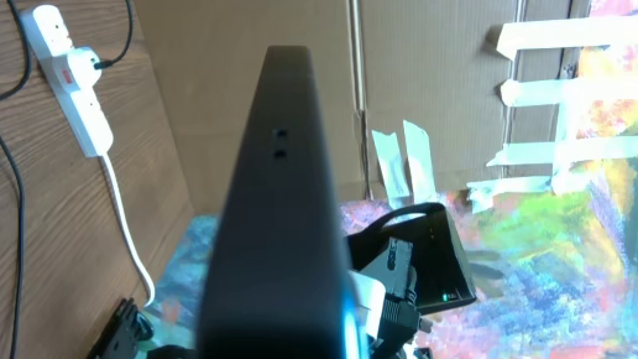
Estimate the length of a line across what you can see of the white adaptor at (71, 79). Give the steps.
Actual span ~ 6.5 cm
Endpoints: (52, 89), (94, 68)
Span in the image = sqrt((94 - 52)**2 + (89 - 68)**2) = 47 px
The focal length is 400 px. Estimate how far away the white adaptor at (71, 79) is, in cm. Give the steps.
Distance = focal length * actual span / span in the image = 400 * 6.5 / 47 = 55.3 cm
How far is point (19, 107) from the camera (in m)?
0.486
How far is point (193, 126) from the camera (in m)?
0.936
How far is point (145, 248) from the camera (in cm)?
75.9
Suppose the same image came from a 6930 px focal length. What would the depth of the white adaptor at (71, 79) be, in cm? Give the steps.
Distance = focal length * actual span / span in the image = 6930 * 6.5 / 47 = 958.4 cm
